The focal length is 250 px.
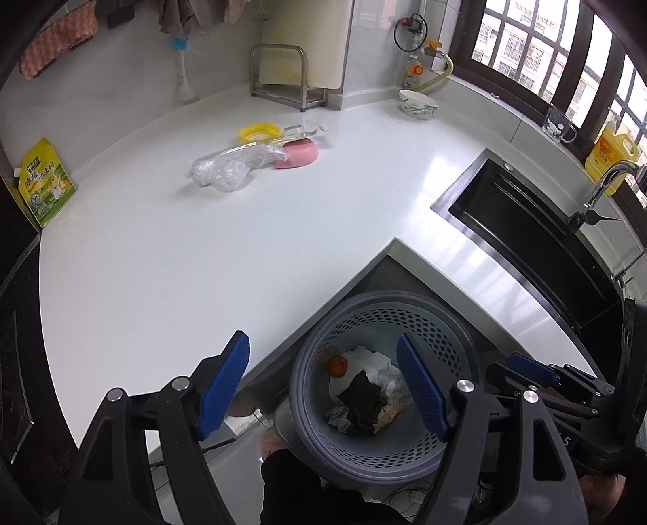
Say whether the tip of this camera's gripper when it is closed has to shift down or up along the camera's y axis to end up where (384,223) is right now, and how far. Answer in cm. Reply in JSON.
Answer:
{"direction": "up", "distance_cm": 9.6}

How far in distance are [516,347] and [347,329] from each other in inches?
10.17

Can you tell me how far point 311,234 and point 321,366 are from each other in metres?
0.295

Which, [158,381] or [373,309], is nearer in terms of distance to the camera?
[158,381]

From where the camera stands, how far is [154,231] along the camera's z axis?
275mm

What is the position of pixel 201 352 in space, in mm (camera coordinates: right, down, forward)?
(-115, 77, 204)

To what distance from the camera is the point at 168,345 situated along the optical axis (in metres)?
0.203

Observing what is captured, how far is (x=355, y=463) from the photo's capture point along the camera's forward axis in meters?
0.243

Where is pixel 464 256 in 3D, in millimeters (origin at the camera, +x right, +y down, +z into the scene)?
(190, -19, 296)

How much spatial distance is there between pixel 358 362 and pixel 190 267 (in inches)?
15.70

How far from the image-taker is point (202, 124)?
447 millimetres

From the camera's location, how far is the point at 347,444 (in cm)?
33.7

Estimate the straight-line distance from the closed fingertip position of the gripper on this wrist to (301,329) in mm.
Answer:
113

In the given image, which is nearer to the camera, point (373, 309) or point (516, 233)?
point (373, 309)

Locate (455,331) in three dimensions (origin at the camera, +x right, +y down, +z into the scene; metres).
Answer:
(0.191, 0.088, 0.313)

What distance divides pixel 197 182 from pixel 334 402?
1.592ft

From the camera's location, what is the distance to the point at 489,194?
1.806 ft

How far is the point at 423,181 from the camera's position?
37.7 cm

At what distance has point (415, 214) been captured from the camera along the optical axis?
0.328 meters

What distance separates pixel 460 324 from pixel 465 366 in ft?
0.216

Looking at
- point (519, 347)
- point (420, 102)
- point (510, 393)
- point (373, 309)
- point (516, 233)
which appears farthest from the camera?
point (516, 233)

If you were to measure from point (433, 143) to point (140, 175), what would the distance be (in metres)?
0.612

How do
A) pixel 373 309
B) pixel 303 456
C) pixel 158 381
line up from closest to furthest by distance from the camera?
pixel 158 381 < pixel 373 309 < pixel 303 456

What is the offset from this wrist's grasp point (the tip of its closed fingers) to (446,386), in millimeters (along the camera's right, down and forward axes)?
(44, 6, -58)

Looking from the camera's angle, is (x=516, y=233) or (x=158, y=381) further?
(x=516, y=233)

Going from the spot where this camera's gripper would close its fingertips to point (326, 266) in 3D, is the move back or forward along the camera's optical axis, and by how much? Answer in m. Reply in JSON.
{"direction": "forward", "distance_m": 0.137}

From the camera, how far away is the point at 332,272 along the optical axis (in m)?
0.265
